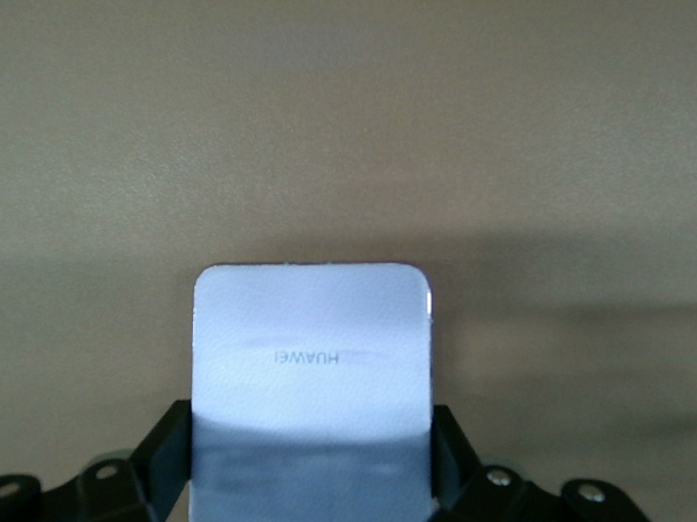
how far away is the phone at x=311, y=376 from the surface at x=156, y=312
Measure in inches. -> Somewhere around 2.5 inches.
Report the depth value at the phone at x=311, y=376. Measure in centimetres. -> Roughly 13.7 centimetres.
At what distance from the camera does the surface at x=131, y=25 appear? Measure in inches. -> Roughly 5.9 inches from the viewpoint.
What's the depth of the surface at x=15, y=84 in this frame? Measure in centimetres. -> 15.1 centimetres, roughly.
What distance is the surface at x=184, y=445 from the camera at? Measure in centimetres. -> That's 13.9 centimetres.
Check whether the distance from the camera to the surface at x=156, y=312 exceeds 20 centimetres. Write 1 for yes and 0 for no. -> 0
